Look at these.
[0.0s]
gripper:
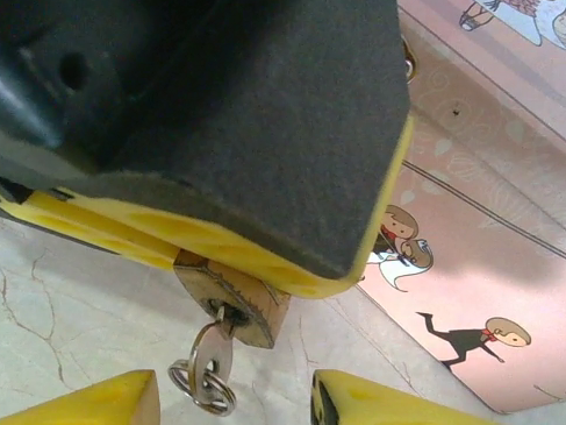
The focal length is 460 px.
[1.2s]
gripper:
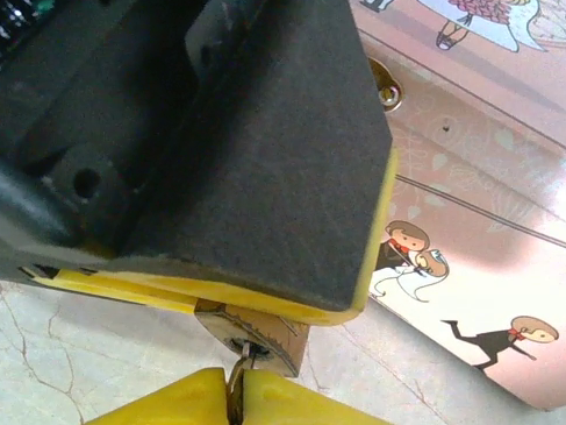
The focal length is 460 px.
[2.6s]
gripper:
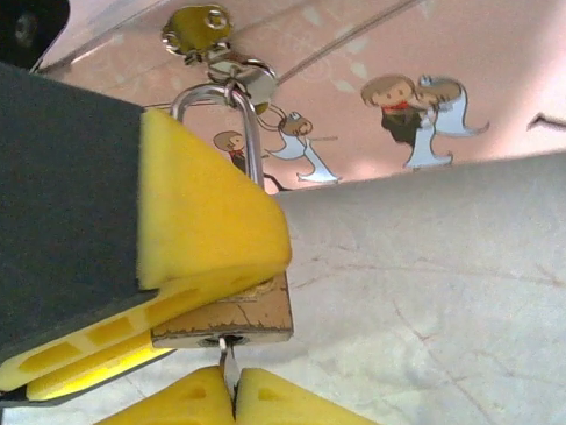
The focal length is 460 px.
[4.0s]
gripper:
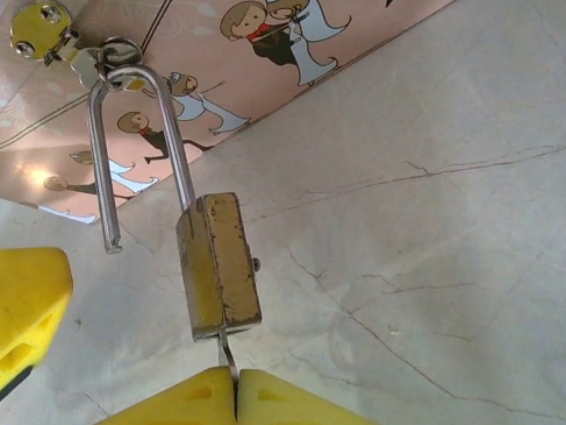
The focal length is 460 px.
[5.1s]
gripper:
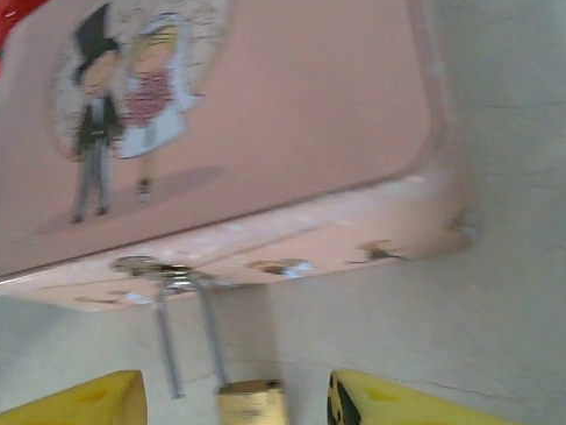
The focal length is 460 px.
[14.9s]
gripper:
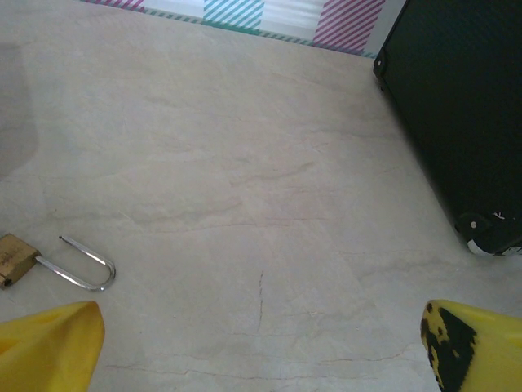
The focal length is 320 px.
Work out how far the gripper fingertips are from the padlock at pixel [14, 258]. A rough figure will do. 20 centimeters
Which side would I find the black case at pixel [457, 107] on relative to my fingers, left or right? right
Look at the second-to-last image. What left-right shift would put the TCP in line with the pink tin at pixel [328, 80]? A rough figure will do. 3 centimeters right
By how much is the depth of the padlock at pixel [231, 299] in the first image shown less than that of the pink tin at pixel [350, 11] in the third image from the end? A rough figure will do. 4 centimeters
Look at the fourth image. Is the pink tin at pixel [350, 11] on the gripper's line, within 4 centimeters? no
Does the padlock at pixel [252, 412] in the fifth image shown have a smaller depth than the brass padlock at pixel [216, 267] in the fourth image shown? no
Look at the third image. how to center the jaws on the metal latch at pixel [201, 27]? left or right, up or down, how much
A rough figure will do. 1 centimeter left, 7 centimeters up
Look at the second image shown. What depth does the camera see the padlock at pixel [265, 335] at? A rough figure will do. 9 centimeters
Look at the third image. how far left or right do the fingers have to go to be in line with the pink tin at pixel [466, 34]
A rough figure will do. 5 centimeters right
